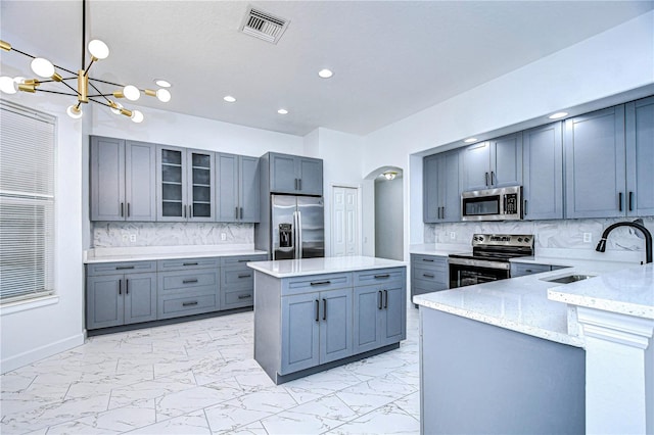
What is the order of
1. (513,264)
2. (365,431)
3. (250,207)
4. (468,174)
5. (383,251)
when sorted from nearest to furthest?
(365,431) → (513,264) → (468,174) → (250,207) → (383,251)

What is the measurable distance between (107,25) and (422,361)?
3.39 metres

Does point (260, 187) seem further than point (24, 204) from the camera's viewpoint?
Yes

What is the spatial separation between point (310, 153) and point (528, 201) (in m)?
3.45

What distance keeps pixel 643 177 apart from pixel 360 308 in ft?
8.98

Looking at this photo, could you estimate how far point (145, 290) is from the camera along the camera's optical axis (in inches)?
150

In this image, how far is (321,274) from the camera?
2.53 m

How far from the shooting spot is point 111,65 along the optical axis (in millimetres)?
3188

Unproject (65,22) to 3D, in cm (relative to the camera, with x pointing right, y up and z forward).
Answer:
(-222, 166, 261)

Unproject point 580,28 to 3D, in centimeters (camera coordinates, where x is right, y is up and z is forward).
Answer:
(217, 162, 262)

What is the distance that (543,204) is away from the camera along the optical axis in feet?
11.1

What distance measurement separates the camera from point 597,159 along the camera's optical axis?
2963mm

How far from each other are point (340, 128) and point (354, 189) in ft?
3.74

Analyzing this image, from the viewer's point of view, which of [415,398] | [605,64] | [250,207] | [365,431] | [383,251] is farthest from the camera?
[383,251]

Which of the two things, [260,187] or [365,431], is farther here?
[260,187]

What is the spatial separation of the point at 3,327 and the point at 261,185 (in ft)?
10.7

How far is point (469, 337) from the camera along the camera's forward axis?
1.29 m

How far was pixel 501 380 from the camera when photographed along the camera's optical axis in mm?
1179

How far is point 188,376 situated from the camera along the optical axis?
2586 millimetres

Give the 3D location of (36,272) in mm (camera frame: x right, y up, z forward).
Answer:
(-2860, -538, 3012)

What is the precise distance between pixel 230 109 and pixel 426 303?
4.07 metres

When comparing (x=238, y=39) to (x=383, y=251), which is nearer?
(x=238, y=39)

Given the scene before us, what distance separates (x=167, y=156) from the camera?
4.32 meters
